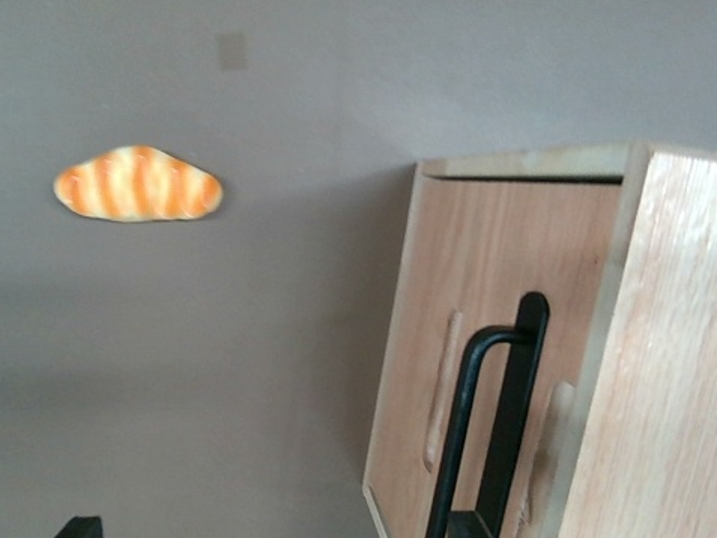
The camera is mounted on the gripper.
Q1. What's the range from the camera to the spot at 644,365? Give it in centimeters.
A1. approximately 25.2 centimeters

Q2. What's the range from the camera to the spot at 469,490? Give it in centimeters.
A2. approximately 35.1 centimeters

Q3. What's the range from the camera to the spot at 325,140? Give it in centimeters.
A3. approximately 53.7 centimeters

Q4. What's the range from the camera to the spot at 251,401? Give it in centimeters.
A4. approximately 55.7 centimeters

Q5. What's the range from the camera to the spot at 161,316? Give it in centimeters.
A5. approximately 52.8 centimeters

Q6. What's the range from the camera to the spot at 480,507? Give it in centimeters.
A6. approximately 33.1 centimeters

